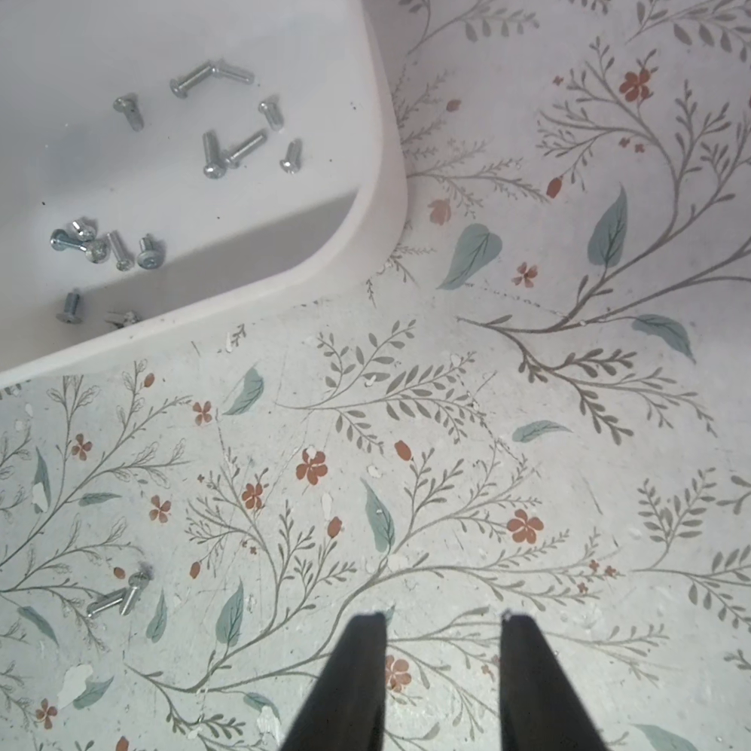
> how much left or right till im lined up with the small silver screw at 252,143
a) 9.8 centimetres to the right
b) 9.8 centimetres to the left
b)
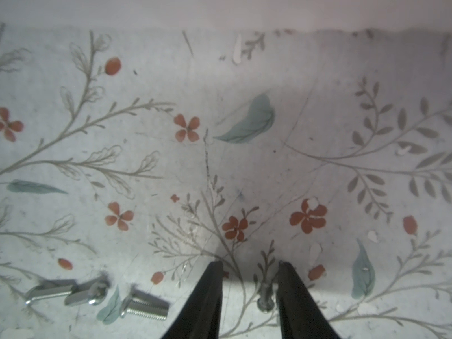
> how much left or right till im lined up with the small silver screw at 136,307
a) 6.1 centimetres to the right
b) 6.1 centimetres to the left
b)
